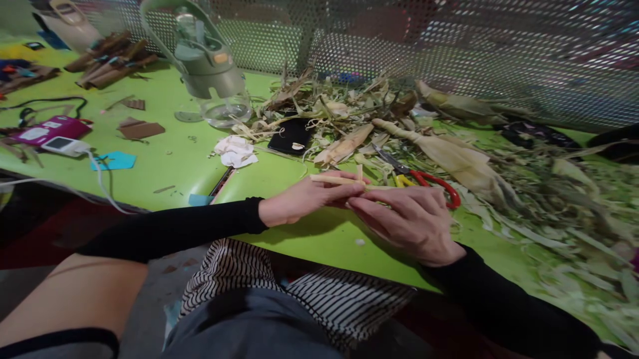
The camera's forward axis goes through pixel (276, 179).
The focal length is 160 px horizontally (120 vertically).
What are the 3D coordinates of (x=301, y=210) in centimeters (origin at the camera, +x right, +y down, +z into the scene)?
(2.9, 4.8, 18.2)

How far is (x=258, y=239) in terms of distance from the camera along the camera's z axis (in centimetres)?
23.3

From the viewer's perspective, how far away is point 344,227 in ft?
0.825

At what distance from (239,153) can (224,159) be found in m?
0.032

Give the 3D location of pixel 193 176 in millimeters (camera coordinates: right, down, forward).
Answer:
(-152, -5, 290)

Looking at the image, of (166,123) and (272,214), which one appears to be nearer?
(272,214)

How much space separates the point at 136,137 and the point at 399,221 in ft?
1.609

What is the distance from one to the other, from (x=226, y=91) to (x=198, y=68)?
53 mm

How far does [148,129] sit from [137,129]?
0.023m

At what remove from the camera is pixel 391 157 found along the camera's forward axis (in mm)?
327

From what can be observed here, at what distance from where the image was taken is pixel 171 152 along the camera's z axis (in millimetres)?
321

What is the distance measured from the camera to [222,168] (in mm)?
301

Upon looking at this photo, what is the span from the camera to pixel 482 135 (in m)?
0.408

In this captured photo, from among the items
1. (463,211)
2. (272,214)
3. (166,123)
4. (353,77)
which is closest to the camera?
(272,214)

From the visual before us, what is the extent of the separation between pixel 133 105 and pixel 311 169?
486mm

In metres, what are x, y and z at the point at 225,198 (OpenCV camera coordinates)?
(-0.086, 0.045, 0.269)

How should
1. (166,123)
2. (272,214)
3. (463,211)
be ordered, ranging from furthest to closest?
(166,123) > (463,211) > (272,214)

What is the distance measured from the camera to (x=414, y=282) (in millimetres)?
218

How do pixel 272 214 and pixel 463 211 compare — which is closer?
pixel 272 214

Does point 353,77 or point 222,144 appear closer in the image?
point 222,144

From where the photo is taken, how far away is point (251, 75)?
469mm

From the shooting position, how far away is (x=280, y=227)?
0.788 ft

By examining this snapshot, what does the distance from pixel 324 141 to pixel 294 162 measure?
0.327 ft
